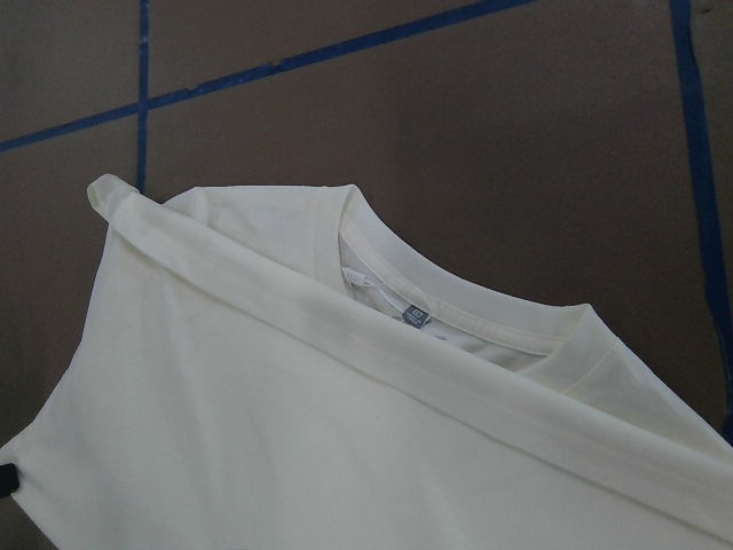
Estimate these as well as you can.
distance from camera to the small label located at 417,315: 32.2cm
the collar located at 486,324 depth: 30.9cm
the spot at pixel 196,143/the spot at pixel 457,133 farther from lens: the spot at pixel 196,143
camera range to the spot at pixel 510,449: 29.4cm
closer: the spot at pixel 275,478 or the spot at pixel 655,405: the spot at pixel 655,405
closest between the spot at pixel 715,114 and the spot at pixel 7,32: the spot at pixel 715,114
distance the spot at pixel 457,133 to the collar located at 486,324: 12.0cm
